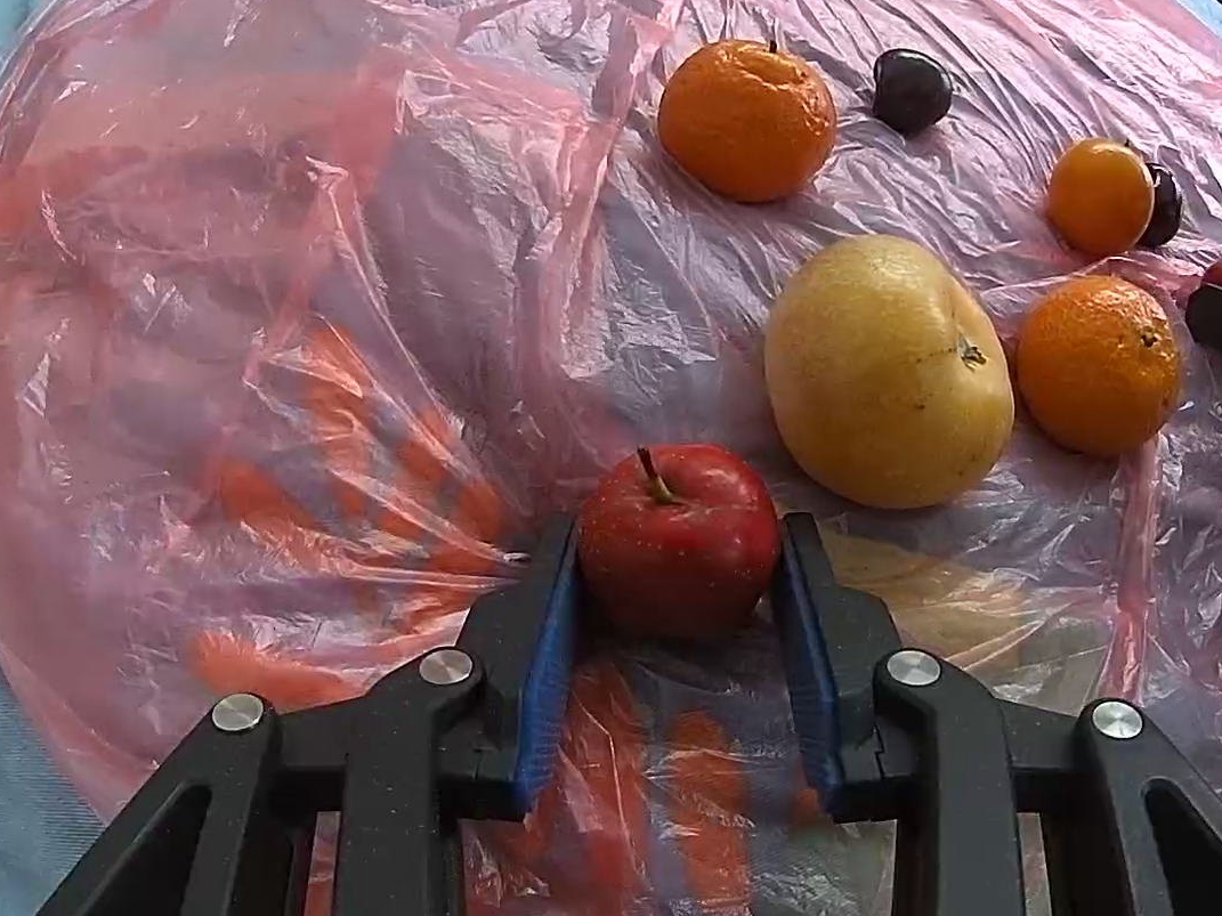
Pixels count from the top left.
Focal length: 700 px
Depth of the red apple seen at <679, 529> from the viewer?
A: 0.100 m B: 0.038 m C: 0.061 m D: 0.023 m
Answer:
A
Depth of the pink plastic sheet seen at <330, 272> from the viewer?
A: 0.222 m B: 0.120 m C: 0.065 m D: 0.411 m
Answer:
B
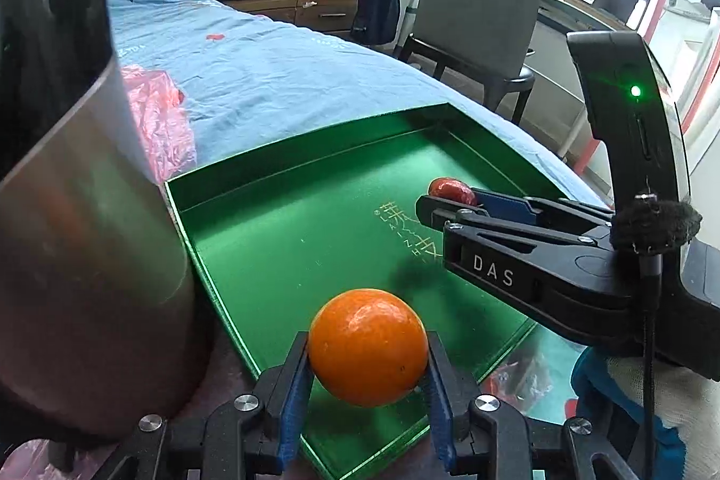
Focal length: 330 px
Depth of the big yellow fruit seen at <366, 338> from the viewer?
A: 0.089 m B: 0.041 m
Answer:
A
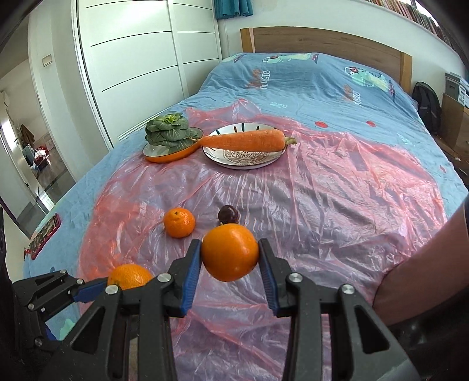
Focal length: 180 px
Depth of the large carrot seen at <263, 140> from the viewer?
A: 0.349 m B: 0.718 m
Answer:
A
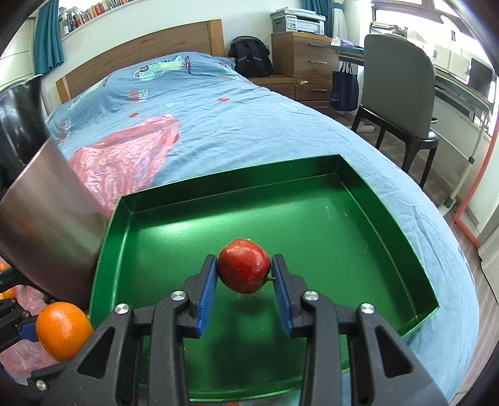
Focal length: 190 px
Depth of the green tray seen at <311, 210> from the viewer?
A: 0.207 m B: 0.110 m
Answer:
A
